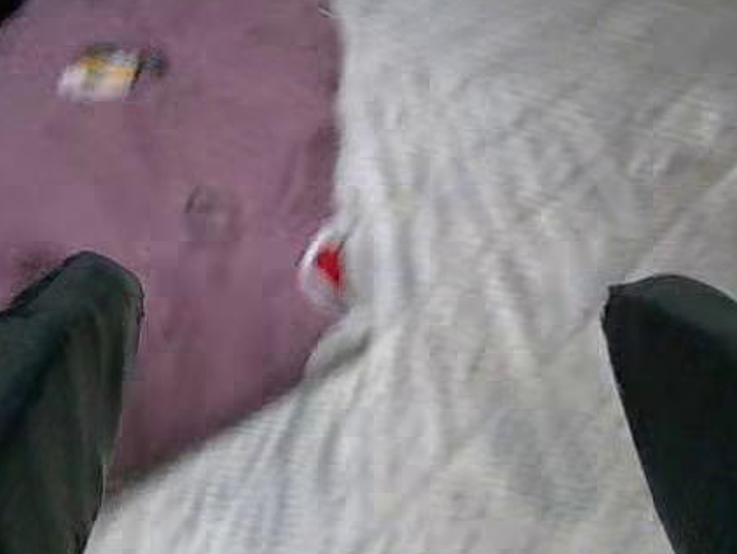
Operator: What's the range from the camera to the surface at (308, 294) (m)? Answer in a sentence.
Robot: Relative to the camera, the surface at (308, 294) sits at a depth of 0.487 m.
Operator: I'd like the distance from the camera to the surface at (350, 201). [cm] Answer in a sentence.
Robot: The depth of the surface at (350, 201) is 63.8 cm.
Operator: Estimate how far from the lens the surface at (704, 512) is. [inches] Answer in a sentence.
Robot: Along the camera's viewing axis, the surface at (704, 512) is 3.2 in out.
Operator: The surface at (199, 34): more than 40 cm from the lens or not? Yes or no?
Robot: Yes
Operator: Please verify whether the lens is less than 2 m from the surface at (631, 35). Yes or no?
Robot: Yes
